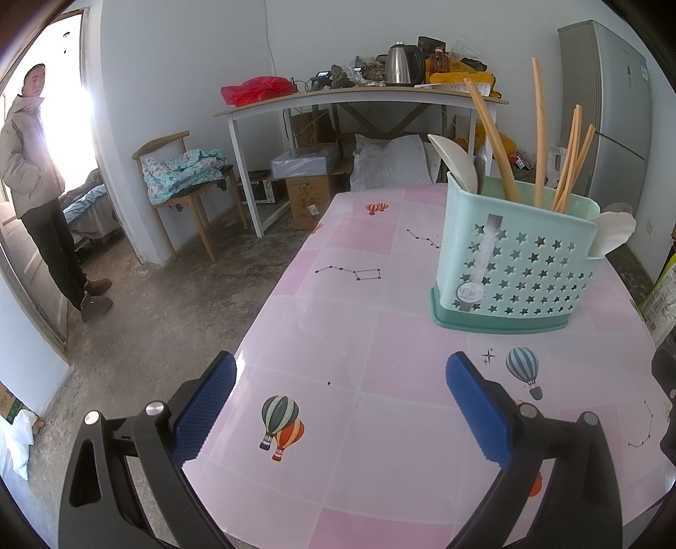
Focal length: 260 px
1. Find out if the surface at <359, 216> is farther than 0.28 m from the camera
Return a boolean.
true
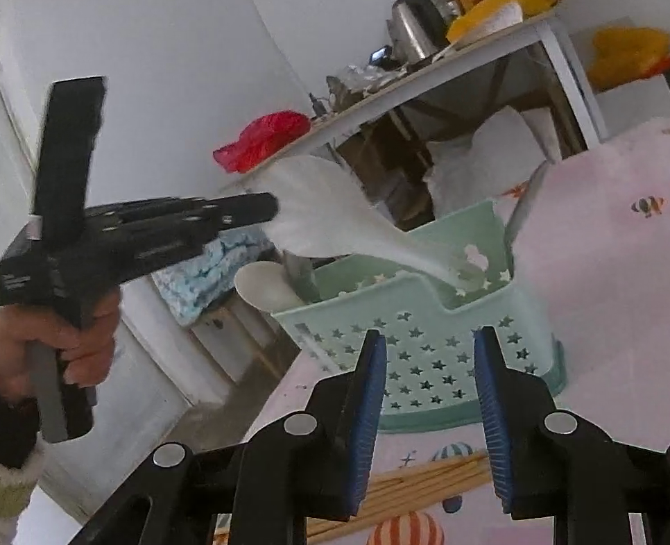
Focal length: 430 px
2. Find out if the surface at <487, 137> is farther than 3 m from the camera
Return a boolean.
false
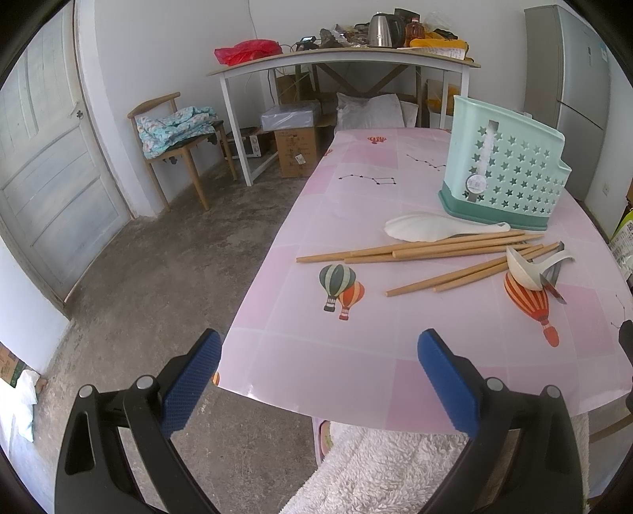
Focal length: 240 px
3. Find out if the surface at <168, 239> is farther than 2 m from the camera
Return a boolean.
false
